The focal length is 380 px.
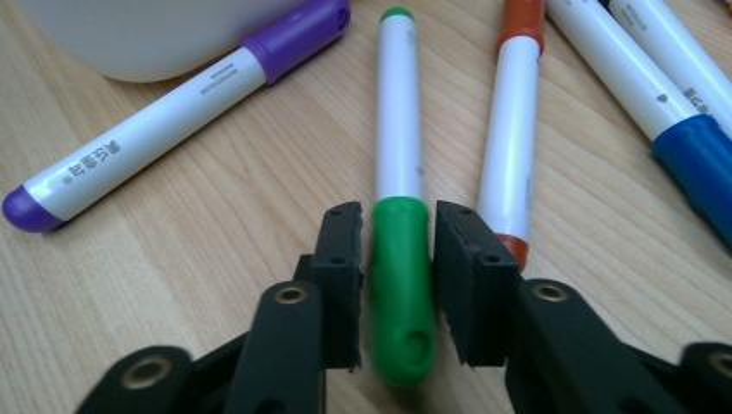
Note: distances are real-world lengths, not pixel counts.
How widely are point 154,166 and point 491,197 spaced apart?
0.113 m

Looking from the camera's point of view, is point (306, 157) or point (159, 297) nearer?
point (159, 297)

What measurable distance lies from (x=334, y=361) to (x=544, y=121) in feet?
0.377

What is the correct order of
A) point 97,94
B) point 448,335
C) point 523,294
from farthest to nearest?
point 97,94
point 448,335
point 523,294

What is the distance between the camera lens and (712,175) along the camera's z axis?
112 millimetres

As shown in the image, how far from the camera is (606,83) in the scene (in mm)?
140

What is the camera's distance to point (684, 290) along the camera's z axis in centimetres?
10.8

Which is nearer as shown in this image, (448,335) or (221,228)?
(448,335)

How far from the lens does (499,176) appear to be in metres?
0.114

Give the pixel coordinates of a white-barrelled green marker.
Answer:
(397, 285)

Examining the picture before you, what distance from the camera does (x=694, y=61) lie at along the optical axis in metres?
0.131

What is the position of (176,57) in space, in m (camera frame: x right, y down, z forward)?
(-0.066, -0.052, 0.130)

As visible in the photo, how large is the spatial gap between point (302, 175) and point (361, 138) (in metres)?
0.025

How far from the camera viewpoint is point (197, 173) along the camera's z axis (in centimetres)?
12.8

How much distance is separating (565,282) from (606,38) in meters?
0.095

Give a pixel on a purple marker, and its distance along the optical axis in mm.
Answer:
(171, 111), 123 mm

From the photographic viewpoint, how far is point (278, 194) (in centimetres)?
12.4

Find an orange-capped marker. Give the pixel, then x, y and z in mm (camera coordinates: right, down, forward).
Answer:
(510, 130), at (47, -25, 121)

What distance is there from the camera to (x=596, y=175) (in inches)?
4.97

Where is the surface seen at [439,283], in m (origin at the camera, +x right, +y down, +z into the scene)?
(0.017, 0.018, 0.086)
